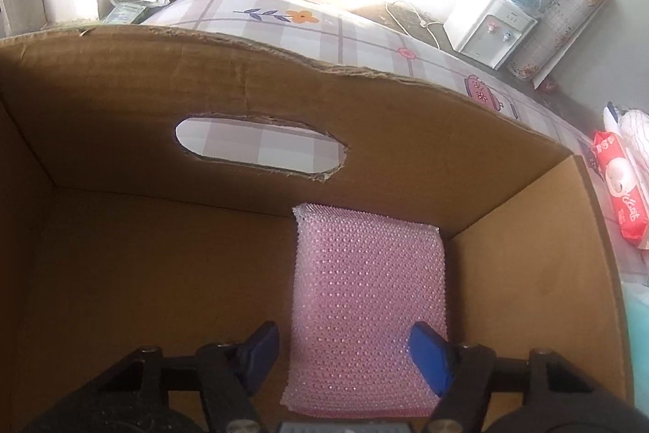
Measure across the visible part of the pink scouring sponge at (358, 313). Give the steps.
Actual size ≈ 8.2 cm
Endpoints: (292, 309), (446, 320)
Size in the image = sqrt((446 - 292)^2 + (320 - 309)^2) = 154 px
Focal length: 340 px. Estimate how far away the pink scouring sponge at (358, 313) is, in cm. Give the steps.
Depth = focal length * actual size / size in the image = 340 * 8.2 / 154 = 18.1 cm
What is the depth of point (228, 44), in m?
0.097
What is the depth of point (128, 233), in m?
0.163
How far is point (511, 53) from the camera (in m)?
1.300
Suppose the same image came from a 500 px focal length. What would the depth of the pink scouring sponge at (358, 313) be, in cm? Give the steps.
Depth = focal length * actual size / size in the image = 500 * 8.2 / 154 = 26.6 cm
